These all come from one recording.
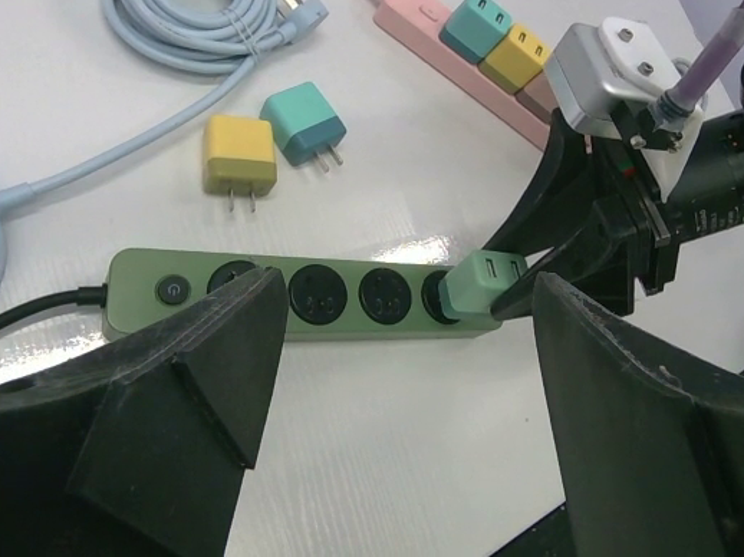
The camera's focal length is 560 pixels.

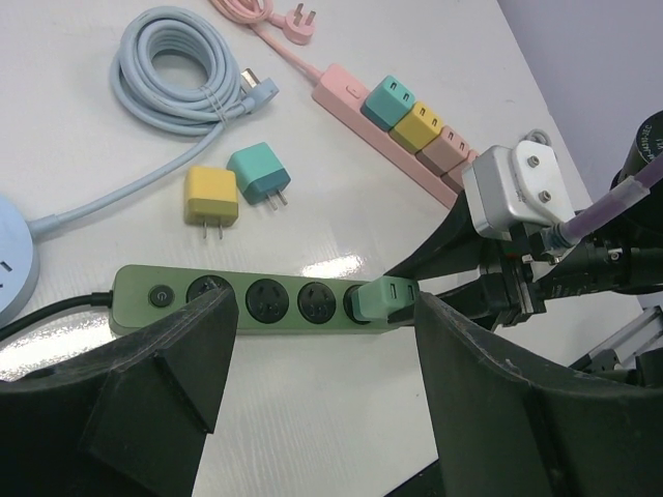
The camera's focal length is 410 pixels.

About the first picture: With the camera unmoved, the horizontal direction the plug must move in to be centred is right.
